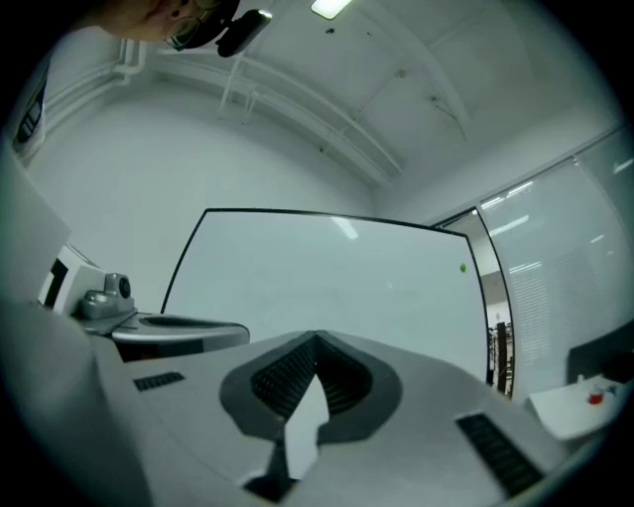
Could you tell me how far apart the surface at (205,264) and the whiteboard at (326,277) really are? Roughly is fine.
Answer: about 0.41 m
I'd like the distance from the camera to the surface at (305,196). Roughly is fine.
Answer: about 1.34 m
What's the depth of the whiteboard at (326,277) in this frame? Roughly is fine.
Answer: about 0.43 m
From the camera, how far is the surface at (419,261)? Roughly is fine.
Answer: about 0.45 m
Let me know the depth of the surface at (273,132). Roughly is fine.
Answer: about 1.36 m
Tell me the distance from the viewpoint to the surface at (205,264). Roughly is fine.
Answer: about 0.44 m
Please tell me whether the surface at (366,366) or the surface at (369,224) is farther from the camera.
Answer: the surface at (369,224)
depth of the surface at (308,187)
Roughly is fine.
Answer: about 1.40 m
